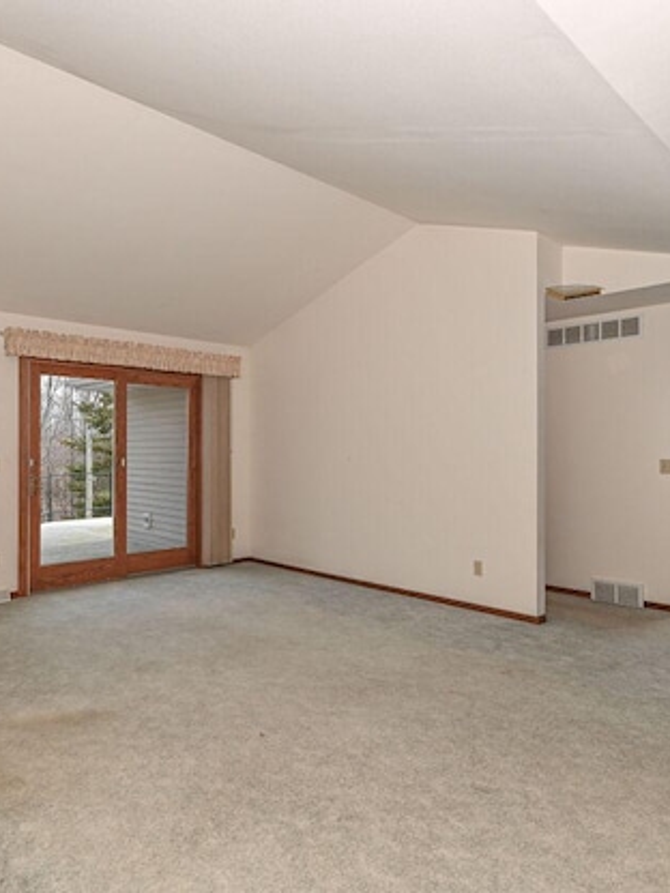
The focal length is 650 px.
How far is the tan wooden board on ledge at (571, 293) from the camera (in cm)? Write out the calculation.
Edge pixels: (546, 294), (602, 291)
Real size: about 40.2 cm
Size in pixels = sqrt((602 - 546)^2 + (294 - 291)^2) = 56 px
Distance from the camera = focal length * real size / size in pixels = 650 * 40.2 / 56 = 466.6 cm
